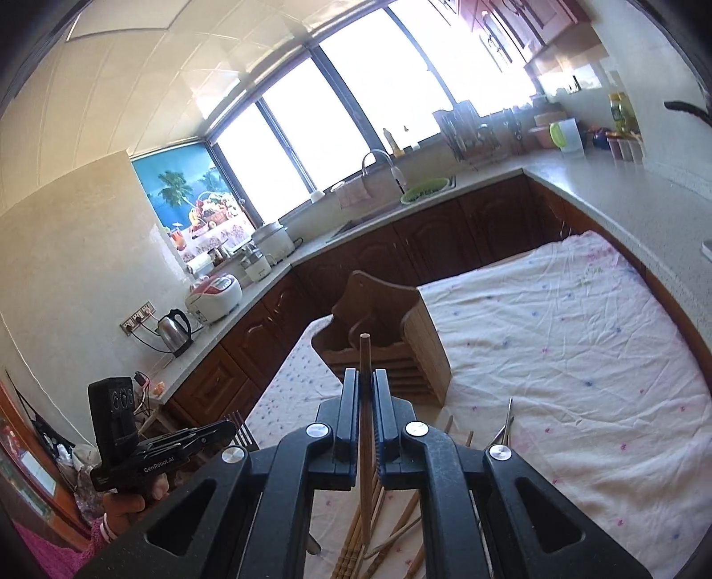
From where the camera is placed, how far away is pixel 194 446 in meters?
0.202

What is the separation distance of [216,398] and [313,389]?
2.711ft

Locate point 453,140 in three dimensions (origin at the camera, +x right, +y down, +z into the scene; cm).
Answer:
(51.9, -94.1, 129.1)

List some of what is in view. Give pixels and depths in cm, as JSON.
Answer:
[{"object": "light wooden chopstick", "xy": [365, 356], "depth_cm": 12.4}]

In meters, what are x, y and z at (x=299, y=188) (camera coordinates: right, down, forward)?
(-0.537, -1.009, 2.173)

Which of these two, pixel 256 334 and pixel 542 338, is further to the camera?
pixel 256 334

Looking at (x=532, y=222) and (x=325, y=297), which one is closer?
(x=532, y=222)

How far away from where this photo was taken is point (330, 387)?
494 mm

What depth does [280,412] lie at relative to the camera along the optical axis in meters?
0.499

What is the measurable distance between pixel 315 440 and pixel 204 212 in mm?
2430

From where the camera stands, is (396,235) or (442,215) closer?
(442,215)

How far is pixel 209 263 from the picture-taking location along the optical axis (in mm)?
1787

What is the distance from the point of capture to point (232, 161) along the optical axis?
7.123 ft

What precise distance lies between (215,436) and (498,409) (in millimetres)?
317

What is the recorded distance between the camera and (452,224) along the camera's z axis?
1252 millimetres

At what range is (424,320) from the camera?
1.058 feet

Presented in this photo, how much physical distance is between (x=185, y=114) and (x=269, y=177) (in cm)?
101.0

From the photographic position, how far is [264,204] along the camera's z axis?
7.727 ft
